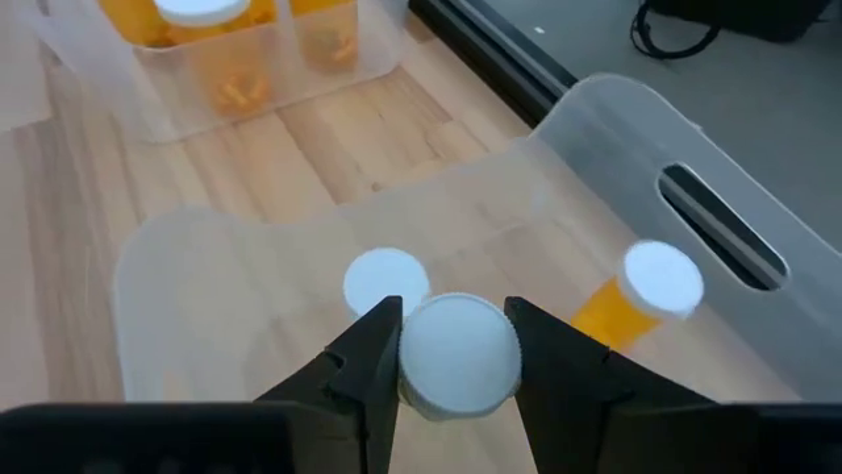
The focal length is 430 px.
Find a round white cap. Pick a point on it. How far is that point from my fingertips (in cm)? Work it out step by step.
Where the fingertips would meet: at (461, 312), depth: about 10.9 cm
Round white cap: at (384, 274), depth: about 13.6 cm
Ahead = object depth - fingertip depth = 13.6 - 10.9 = 2.7 cm
Right of the fingertips: about -2.2 cm
Down from the fingertips: about -0.7 cm
Distance = sqrt(ahead^2 + right^2 + down^2) = sqrt(2.7^2 + (-2.2)^2 + (-0.7)^2) = 3.6 cm
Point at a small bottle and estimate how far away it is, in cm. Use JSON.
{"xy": [653, 294], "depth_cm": 13.5}
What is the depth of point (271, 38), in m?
0.230
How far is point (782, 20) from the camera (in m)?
1.519
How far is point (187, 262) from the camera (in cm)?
21.2
